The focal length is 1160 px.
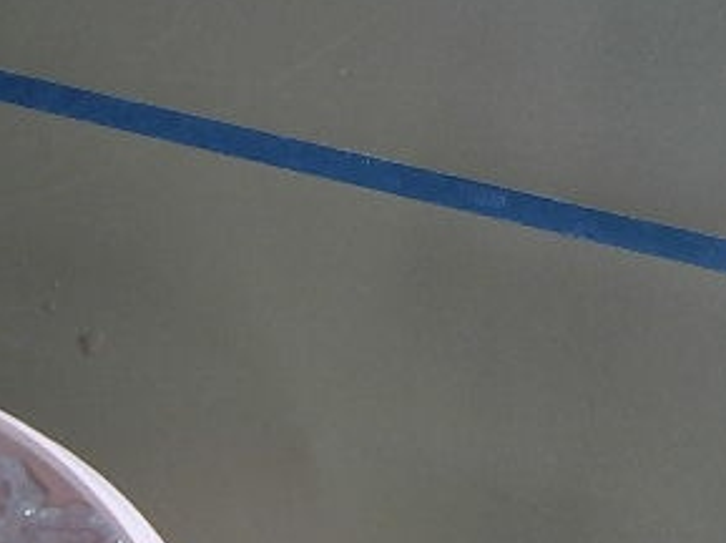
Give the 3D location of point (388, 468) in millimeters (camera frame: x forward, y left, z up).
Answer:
(354, -8, -60)

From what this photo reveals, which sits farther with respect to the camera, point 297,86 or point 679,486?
point 297,86

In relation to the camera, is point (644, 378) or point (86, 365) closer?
point (644, 378)

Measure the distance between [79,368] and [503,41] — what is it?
168 millimetres

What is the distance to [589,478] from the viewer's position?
34.2 cm

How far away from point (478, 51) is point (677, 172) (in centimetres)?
7.4

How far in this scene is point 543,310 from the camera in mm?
352

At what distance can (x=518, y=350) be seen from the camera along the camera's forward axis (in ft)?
1.155

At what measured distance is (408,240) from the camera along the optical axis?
364mm

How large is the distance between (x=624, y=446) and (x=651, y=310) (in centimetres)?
4.2

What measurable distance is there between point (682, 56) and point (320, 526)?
0.183 meters

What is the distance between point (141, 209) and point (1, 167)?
4.9cm

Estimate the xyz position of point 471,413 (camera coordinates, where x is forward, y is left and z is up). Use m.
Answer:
(0.352, -0.033, -0.043)

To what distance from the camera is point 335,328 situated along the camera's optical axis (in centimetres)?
36.4

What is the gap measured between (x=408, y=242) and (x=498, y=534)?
0.093 m

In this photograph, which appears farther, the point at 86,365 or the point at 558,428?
the point at 86,365

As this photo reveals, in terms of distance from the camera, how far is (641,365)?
0.344 meters

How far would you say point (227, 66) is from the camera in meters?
0.384

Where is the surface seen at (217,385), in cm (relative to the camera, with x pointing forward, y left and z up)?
(36.8, 4.4, -3.5)

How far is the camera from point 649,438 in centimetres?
34.0

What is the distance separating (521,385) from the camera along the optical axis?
0.350 meters
